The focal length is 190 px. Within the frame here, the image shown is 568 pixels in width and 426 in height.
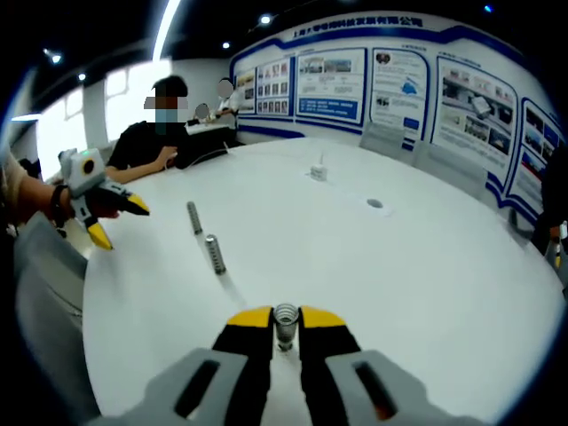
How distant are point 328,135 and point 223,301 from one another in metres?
2.58

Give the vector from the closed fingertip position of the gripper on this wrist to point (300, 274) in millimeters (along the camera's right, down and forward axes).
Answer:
(13, 7, 102)

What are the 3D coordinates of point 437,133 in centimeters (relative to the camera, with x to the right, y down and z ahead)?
(148.6, -85.5, 124.9)

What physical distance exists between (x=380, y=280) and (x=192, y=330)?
0.24 meters

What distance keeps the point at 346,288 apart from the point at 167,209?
380 mm

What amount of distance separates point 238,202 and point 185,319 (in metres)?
0.26

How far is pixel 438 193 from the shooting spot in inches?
19.60

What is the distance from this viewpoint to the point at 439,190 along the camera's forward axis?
1.700 feet

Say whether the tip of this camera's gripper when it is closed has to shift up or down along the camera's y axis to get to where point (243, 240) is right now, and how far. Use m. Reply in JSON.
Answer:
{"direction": "up", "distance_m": 0.030}

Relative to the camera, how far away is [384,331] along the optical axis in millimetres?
156

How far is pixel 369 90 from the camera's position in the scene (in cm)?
160.5

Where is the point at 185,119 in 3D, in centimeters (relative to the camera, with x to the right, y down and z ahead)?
(-240.4, -239.3, 350.2)

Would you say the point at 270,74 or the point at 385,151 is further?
the point at 270,74

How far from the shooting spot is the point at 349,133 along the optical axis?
82.37 inches

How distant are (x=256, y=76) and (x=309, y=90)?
60.38 inches

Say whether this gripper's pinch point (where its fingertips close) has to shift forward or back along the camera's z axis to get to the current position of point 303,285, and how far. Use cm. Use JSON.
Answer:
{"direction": "forward", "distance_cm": 8.9}

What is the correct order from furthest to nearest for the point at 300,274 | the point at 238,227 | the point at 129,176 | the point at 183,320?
the point at 129,176, the point at 238,227, the point at 300,274, the point at 183,320

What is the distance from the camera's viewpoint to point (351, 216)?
34.4 cm

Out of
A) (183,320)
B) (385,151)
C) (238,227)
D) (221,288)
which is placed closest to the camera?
(183,320)

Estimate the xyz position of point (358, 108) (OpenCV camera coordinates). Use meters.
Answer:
(0.852, -1.331, 1.833)

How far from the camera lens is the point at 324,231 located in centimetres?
30.4

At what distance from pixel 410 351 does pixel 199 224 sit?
34.2 cm

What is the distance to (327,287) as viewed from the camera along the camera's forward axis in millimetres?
211

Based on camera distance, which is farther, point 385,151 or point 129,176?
point 385,151

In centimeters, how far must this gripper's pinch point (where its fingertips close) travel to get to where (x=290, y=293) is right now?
8.2

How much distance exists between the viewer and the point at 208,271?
22.5 centimetres
